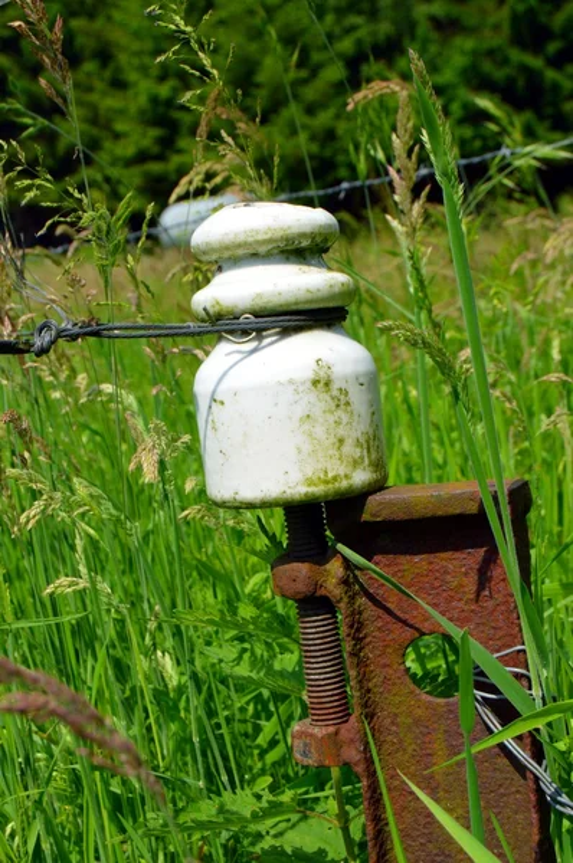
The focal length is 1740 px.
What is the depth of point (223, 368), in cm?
68.1
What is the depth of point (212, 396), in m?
0.683
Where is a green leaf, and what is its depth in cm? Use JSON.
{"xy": [455, 632], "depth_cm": 62.3}
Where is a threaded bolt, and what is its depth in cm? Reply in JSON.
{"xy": [317, 622], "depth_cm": 70.6}
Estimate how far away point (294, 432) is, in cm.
67.0
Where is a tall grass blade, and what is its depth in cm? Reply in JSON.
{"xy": [475, 337], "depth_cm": 59.1}
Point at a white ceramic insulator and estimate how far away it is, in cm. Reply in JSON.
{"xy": [282, 374], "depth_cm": 66.7}
